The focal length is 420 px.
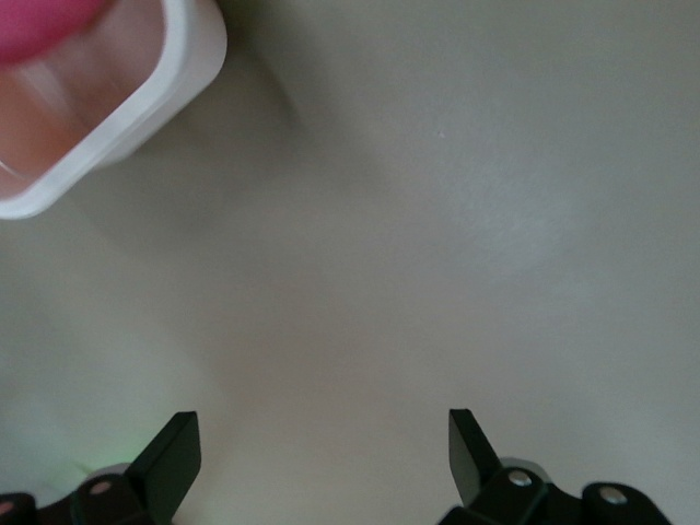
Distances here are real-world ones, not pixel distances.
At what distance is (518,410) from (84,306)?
52.1 centimetres

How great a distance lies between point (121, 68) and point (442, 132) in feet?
0.984

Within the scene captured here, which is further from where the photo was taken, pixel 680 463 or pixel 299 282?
pixel 680 463

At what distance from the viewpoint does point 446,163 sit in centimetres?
39.6

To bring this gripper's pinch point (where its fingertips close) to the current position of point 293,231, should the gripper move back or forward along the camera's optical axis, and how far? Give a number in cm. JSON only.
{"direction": "forward", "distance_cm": 27.1}

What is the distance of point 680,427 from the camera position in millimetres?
470

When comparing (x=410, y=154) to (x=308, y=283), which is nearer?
(x=410, y=154)

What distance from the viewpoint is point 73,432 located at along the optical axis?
57.0cm

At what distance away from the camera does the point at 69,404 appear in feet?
1.816

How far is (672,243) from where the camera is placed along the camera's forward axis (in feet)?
1.315

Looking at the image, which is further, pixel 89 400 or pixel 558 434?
pixel 89 400

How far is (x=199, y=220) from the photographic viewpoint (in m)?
0.441

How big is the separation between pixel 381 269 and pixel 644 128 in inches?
10.60

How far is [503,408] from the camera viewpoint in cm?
48.5

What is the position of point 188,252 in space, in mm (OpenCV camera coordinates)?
(-177, -13, 456)

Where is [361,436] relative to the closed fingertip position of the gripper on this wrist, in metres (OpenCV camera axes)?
(0.022, 0.153, 0.356)

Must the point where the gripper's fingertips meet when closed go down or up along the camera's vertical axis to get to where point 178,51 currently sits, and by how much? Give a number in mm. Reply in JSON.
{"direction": "up", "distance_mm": 186}

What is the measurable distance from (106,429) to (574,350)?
59.3 cm

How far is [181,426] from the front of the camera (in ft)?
0.446

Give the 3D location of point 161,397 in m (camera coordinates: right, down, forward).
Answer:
(-0.242, 0.169, 0.532)

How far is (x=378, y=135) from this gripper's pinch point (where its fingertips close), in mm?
294

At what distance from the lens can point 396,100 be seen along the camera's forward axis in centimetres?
38.1

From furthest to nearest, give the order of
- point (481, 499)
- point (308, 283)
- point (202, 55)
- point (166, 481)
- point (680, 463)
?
point (680, 463)
point (308, 283)
point (202, 55)
point (166, 481)
point (481, 499)

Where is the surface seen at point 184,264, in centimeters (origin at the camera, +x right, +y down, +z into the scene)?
(-18.4, 0.0, 46.1)

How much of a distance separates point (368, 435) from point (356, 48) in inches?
16.82

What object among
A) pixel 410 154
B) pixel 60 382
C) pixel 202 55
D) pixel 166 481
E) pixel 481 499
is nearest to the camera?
pixel 481 499

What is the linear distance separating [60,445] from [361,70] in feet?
2.059
